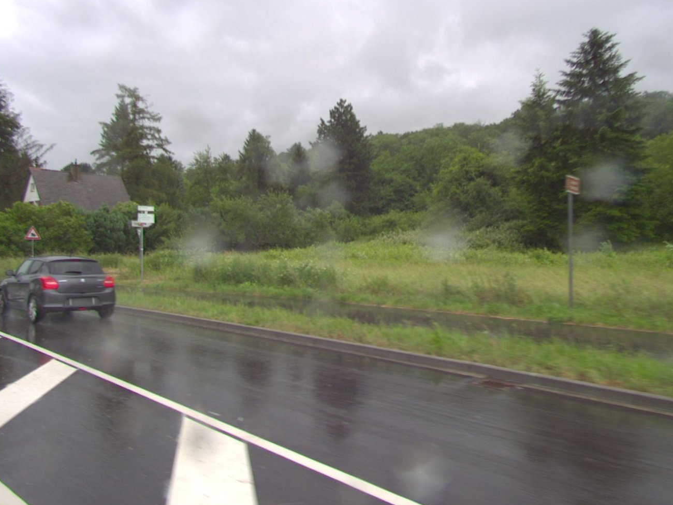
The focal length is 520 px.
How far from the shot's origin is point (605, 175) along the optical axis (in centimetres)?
3837

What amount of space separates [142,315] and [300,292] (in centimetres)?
490

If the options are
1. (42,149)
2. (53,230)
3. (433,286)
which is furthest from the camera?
(42,149)

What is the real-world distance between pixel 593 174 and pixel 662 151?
9497mm

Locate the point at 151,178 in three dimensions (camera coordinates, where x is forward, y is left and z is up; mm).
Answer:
(73695, 26649, 10282)

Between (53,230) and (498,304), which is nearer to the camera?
(498,304)

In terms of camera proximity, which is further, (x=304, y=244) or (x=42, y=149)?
(x=42, y=149)

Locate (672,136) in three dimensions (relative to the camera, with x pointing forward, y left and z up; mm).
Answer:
(42826, -27628, 9254)

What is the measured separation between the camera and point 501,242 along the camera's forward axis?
4234 centimetres

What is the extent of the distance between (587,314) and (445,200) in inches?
1816

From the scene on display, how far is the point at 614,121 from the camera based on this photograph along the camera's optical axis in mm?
38852

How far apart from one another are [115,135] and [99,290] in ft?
225

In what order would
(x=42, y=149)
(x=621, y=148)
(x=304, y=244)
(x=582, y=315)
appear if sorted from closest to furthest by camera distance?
(x=582, y=315), (x=621, y=148), (x=304, y=244), (x=42, y=149)

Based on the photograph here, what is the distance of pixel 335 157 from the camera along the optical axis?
245ft

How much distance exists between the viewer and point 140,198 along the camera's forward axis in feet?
212

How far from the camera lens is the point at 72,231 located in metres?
39.1

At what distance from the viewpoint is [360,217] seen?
77.9 metres

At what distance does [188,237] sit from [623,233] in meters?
33.5

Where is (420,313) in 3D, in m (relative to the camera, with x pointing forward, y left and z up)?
(12.64, -2.05, -1.43)

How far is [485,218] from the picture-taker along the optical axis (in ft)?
149

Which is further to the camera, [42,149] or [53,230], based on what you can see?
[42,149]

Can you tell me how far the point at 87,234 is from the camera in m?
40.4

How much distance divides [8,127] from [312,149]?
1539 inches
